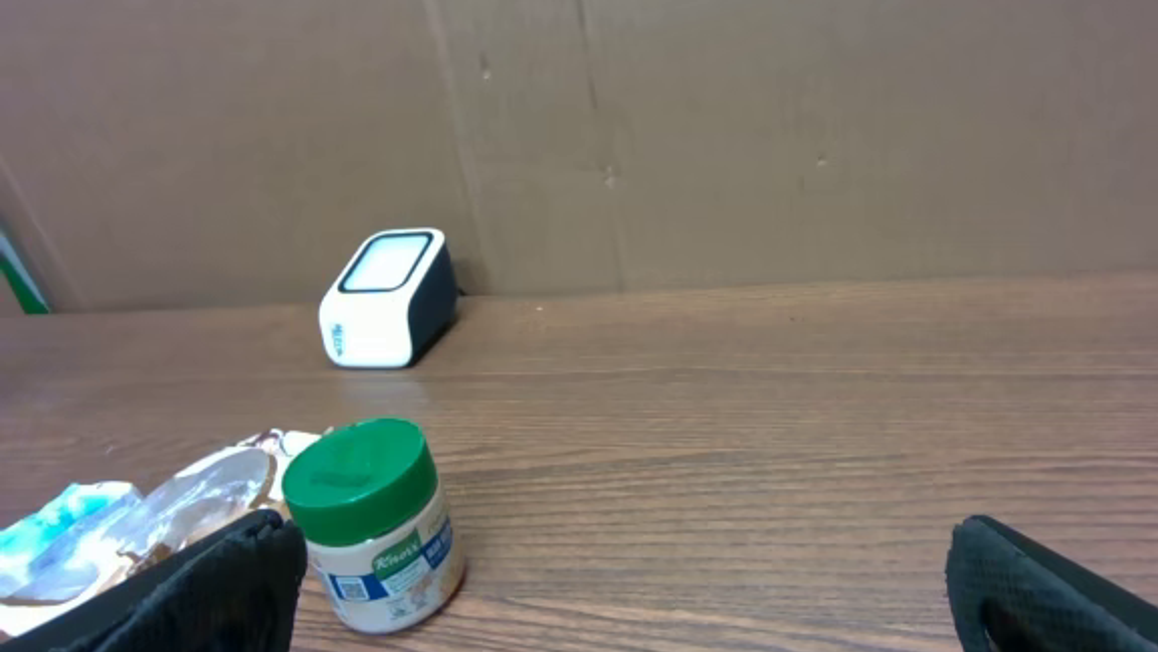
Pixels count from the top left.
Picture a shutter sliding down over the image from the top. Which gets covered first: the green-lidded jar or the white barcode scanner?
the white barcode scanner

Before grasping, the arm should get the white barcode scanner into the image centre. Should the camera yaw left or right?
left

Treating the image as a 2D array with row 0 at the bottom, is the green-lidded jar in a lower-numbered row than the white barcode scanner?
yes

